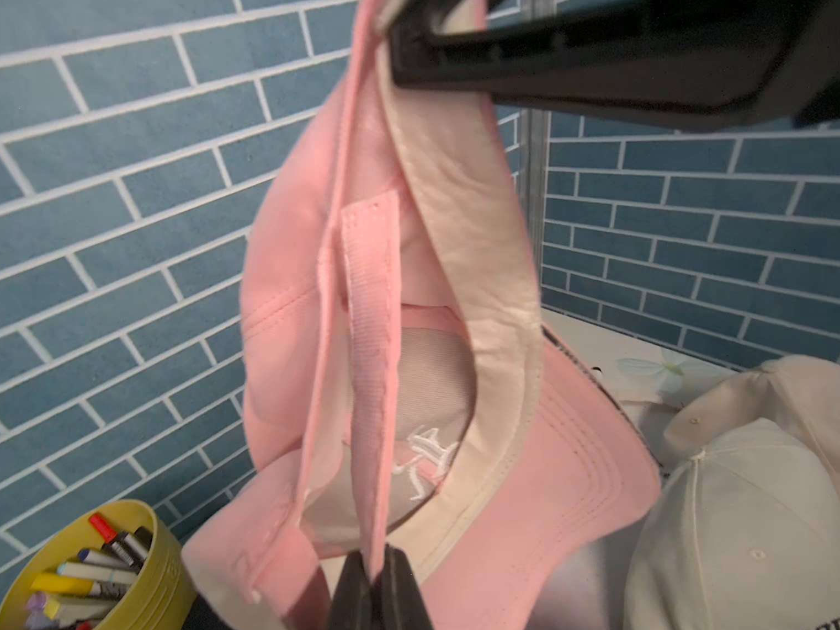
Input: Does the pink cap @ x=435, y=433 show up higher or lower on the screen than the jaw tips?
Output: Higher
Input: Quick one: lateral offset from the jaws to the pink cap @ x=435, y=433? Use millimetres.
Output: Right by 25 mm
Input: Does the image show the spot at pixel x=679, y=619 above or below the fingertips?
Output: Below
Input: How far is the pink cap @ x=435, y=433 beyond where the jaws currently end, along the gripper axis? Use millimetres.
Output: 58 mm
